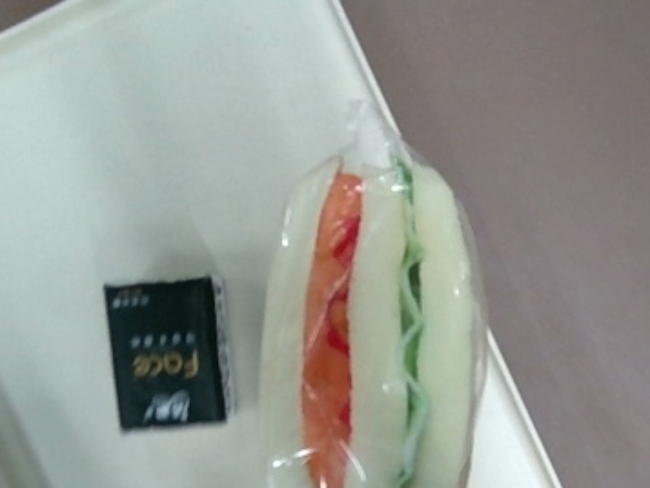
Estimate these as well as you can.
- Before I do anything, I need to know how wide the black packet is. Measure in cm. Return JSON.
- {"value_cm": 5.4}
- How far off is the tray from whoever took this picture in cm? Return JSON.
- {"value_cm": 36.2}
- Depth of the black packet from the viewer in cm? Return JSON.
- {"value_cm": 33.8}
